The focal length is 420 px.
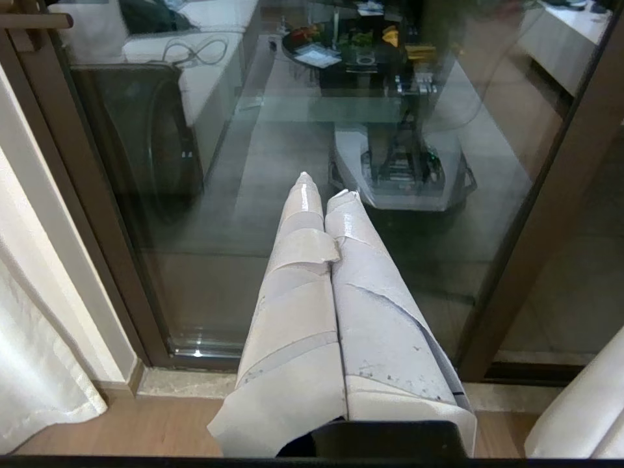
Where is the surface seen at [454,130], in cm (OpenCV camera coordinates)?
(23.9, -17.5, 72.8)

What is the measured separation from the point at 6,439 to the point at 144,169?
87.0 centimetres

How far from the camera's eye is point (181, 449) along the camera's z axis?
1084 millimetres

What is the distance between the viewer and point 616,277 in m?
0.975

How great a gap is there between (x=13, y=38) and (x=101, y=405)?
95.6cm

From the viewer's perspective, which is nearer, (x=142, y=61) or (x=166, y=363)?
(x=142, y=61)

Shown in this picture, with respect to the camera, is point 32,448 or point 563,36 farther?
point 32,448

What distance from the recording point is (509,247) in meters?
0.893

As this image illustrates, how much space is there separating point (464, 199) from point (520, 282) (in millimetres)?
284

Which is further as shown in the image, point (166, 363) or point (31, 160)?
point (166, 363)

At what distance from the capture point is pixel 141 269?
0.976 metres

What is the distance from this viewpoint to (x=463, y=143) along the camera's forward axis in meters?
0.744

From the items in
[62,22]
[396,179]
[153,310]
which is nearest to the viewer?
[62,22]

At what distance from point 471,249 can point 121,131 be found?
747 millimetres

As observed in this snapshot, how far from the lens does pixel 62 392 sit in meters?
1.030

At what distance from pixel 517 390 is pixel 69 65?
4.425 feet

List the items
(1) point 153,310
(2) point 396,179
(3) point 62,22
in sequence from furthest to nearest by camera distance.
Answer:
(1) point 153,310 > (2) point 396,179 > (3) point 62,22

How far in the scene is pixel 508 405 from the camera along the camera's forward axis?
1.189 m

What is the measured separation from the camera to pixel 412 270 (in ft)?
3.217

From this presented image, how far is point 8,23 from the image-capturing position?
589 mm

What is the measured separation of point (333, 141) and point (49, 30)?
0.487 m

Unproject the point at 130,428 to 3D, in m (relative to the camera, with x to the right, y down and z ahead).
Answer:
(-0.510, 0.549, 1.131)

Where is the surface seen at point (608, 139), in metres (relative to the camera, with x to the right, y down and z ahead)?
(0.475, -0.152, 0.698)
